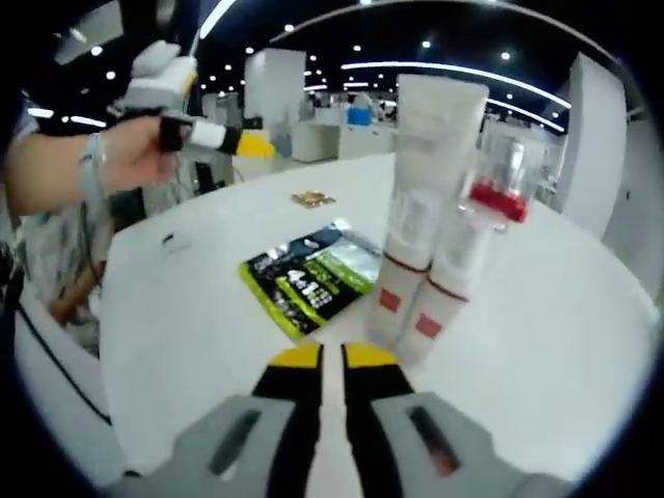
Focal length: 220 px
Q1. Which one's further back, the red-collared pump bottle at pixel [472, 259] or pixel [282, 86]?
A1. Between pixel [282, 86] and the red-collared pump bottle at pixel [472, 259], the one that lies farther from the camera is pixel [282, 86].

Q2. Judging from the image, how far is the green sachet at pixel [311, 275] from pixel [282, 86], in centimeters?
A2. Measured point to point, the green sachet at pixel [311, 275] and pixel [282, 86] are 444.7 centimeters apart.

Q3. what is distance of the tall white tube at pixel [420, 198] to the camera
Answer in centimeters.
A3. The tall white tube at pixel [420, 198] has a depth from the camera of 10.2 centimeters.

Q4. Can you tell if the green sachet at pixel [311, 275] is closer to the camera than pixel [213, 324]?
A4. No.

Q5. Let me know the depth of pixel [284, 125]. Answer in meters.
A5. From the viewpoint of this photo, pixel [284, 125] is 3.622 meters away.

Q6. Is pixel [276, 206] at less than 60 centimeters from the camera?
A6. Yes.

